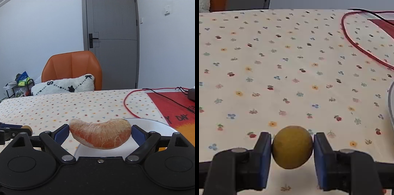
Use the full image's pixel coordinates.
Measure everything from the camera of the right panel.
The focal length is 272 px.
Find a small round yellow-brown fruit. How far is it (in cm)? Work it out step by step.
Position in the image: (292, 146)
Edges: (292, 125), (292, 169)
Size in the image = 169 - 125 = 44 px
True size ≈ 2.5 cm
Distance = focal length · true size / size in the image = 272 · 2.5 / 44 = 15.5 cm
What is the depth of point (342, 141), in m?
0.248
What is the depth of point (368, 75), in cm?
35.5
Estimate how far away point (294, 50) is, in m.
0.369
